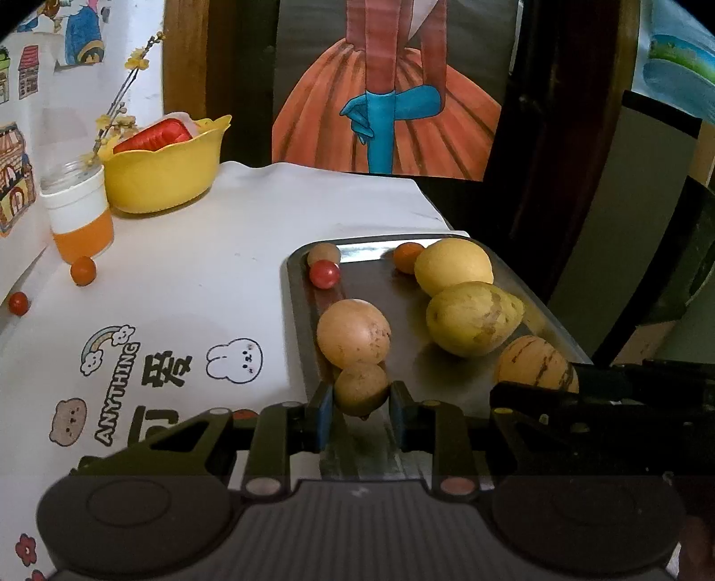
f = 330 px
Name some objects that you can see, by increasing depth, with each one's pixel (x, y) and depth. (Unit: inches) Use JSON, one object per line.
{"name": "yellow round fruit", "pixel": [529, 359], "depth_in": 5.8}
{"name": "metal tray", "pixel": [367, 448], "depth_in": 6.8}
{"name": "yellow green pear", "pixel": [468, 319], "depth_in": 7.7}
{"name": "yellow round fruit", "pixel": [447, 262], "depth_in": 9.4}
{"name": "yellow flower branch", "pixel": [112, 126], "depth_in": 10.2}
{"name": "red cherry tomato", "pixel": [324, 274], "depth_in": 10.6}
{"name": "yellow plastic bowl", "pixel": [171, 175], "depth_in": 12.8}

